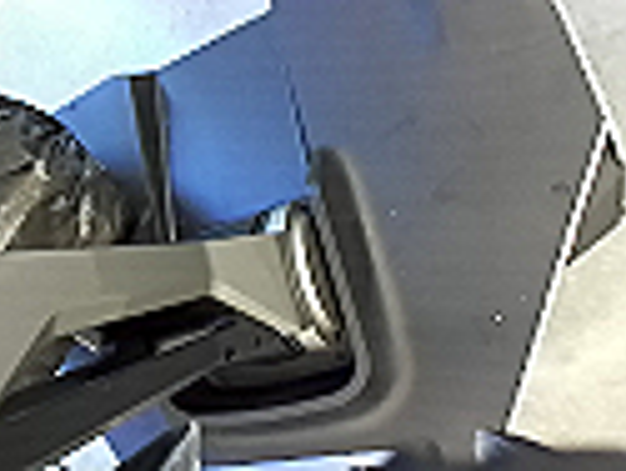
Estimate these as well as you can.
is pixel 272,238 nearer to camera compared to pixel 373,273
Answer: Yep
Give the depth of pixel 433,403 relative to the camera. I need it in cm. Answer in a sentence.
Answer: Pixel 433,403 sits 37.6 cm from the camera.
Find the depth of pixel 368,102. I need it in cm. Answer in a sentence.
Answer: The z-distance from the camera to pixel 368,102 is 40.9 cm.
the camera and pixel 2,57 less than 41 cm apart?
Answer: Nope
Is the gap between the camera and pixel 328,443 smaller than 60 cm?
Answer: Yep
